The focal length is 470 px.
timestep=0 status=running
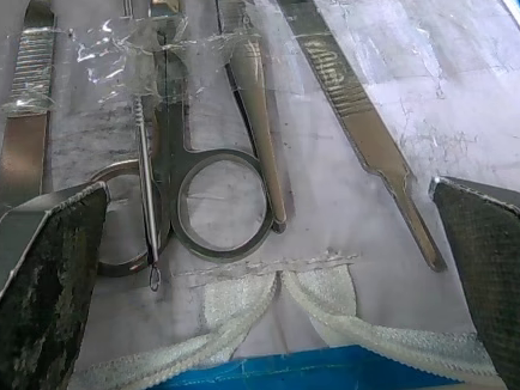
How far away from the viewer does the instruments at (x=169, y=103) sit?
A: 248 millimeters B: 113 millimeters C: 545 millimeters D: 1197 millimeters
B
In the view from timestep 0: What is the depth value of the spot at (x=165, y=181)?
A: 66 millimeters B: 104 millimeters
B
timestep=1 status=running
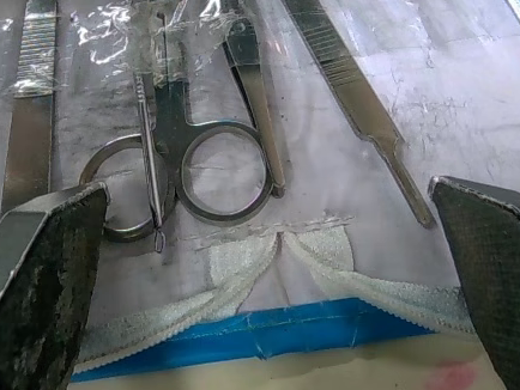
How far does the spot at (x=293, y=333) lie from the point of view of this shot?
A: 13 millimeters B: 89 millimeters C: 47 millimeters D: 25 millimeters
B
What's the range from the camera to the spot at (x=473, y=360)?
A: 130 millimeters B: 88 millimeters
B
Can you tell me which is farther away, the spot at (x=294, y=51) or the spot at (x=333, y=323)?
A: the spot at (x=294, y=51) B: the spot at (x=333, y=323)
A
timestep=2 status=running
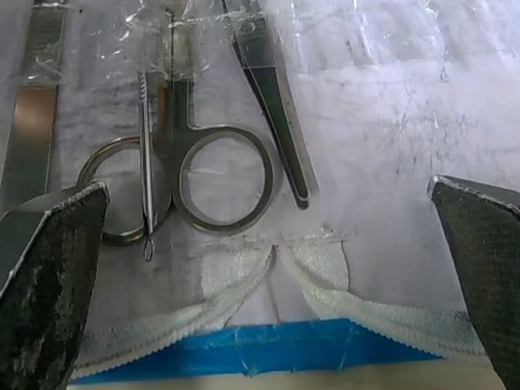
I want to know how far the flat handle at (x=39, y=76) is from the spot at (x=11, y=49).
13 millimeters
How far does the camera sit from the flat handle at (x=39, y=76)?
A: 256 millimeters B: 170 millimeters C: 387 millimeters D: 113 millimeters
D
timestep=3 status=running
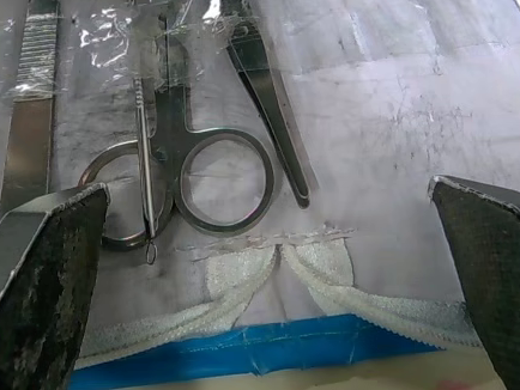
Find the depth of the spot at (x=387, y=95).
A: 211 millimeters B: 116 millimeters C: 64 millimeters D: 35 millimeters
B
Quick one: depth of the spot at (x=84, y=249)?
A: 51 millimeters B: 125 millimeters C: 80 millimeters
C
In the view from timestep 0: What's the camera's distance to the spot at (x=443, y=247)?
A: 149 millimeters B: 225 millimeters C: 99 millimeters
C
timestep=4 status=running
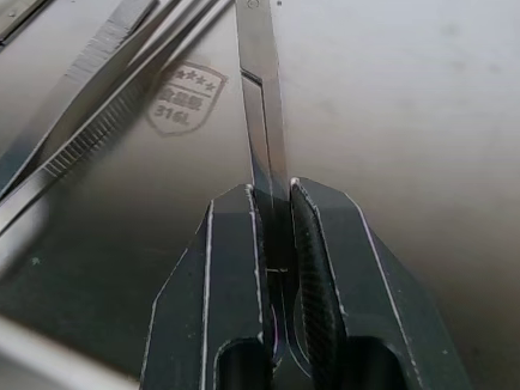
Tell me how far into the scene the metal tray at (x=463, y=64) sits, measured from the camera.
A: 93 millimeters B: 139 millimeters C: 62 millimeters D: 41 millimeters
B
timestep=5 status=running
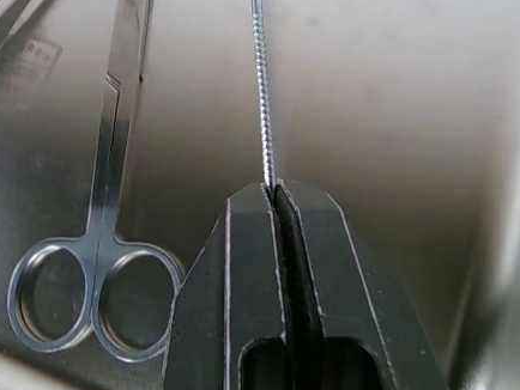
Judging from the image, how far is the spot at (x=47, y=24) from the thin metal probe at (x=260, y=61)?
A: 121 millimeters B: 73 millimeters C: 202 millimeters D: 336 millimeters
B
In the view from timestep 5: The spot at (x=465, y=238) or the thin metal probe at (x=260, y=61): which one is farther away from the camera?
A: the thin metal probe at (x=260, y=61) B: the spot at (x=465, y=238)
A
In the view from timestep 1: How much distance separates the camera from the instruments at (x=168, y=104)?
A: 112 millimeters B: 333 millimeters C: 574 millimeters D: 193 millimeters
A
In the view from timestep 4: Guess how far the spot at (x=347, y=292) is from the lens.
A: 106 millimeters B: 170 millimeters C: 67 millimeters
C
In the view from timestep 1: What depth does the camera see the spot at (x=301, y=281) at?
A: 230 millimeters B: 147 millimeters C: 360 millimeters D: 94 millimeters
D
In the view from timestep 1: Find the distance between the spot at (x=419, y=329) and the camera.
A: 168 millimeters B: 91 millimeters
B
